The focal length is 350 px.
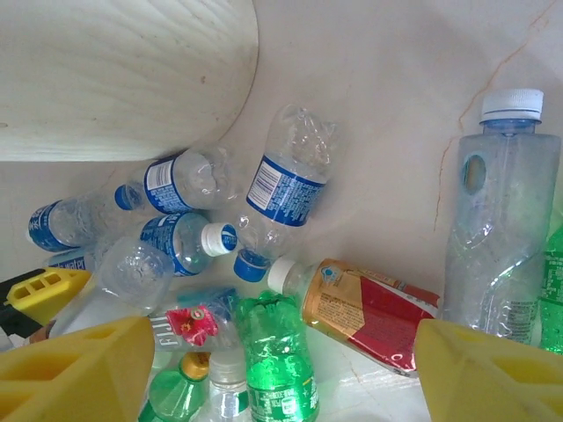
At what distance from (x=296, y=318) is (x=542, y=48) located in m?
0.269

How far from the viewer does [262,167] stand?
279 millimetres

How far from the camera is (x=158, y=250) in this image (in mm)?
307

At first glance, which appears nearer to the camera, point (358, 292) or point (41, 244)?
point (358, 292)

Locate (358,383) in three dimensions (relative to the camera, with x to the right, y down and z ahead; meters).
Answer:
(0.070, 0.154, 0.306)

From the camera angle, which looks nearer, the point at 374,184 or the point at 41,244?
the point at 374,184

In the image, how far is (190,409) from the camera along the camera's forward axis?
352 mm

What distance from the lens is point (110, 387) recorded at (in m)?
0.073

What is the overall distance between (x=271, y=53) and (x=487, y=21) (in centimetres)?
17.7

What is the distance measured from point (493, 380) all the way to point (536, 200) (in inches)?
7.12

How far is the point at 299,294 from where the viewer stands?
10.99 inches

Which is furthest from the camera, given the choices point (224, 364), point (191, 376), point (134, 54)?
point (191, 376)

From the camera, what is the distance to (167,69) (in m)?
0.238

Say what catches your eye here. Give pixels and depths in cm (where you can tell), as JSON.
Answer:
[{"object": "red-labelled bottle", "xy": [369, 311], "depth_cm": 24.1}, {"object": "tall clear bottle", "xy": [501, 229]}]

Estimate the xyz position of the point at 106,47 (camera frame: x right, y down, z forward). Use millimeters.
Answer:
(-98, -93, 193)

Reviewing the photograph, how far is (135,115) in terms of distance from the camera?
24.5cm

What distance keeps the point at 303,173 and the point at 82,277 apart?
220mm

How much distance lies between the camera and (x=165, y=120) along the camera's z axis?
0.273 metres
